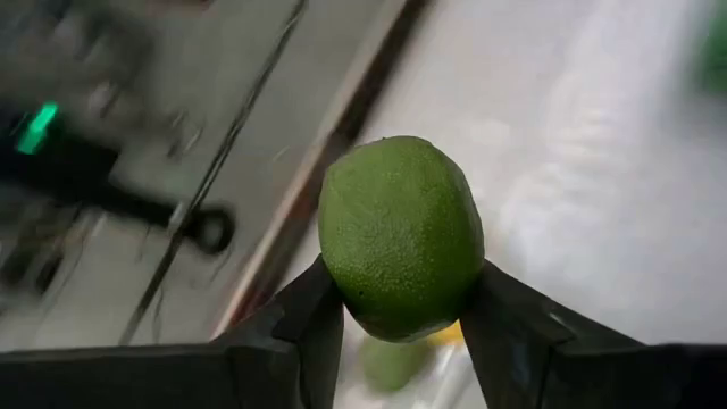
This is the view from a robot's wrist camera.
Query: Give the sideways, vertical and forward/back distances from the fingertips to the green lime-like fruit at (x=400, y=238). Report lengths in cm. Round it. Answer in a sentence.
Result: Reaching the green lime-like fruit at (x=400, y=238) means the fingers travel 0 cm left, 2 cm up and 2 cm back.
